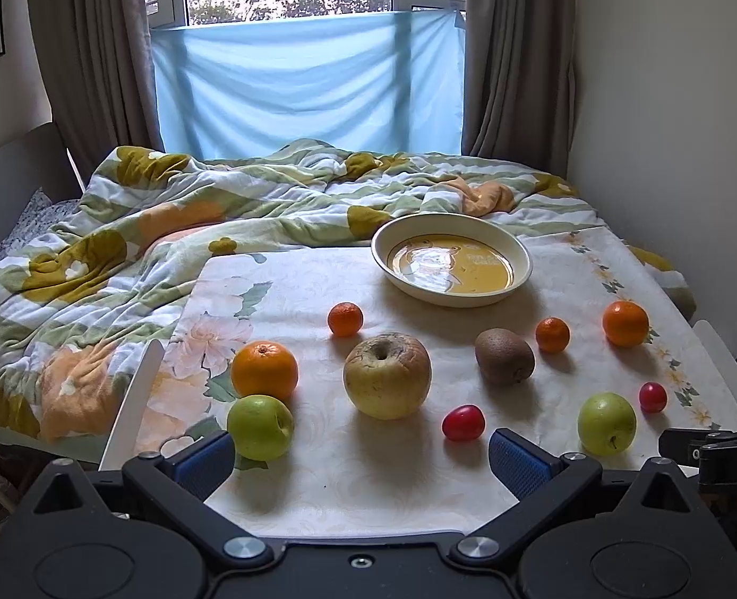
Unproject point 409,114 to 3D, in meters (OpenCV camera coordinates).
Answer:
(0.173, -0.795, 1.566)

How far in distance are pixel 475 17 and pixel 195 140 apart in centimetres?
124.7

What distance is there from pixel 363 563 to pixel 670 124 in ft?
4.150

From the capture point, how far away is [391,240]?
0.520m

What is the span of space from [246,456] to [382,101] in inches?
62.25

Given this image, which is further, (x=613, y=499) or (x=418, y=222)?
(x=418, y=222)

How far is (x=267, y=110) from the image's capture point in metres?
1.496

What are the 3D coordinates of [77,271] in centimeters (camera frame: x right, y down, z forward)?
(-74.2, -9.4, 81.8)

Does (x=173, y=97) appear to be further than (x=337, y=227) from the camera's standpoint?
Yes

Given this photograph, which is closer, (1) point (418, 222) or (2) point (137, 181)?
(1) point (418, 222)

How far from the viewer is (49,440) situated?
0.564 m

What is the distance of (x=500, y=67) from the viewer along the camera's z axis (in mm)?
1271

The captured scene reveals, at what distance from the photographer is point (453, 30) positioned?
1.342 m

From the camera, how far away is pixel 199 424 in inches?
12.36

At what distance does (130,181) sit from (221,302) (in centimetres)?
86.7

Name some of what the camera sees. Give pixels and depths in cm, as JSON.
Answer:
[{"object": "rumpled flowered quilt", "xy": [149, 228], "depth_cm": 90.9}, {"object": "floral-cloth table", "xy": [404, 482], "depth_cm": 27.3}, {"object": "large yellow apple", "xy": [386, 375], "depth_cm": 28.7}]

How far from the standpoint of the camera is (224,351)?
38.4cm

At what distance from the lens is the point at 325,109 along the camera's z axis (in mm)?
1519
